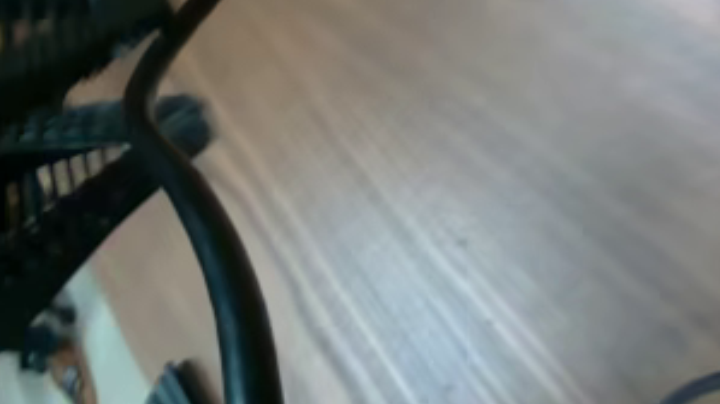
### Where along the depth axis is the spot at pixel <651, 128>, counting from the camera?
Roughly 12.6 in

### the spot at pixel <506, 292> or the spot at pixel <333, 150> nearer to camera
The spot at pixel <506, 292>

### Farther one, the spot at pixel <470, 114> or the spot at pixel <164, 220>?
The spot at pixel <164, 220>

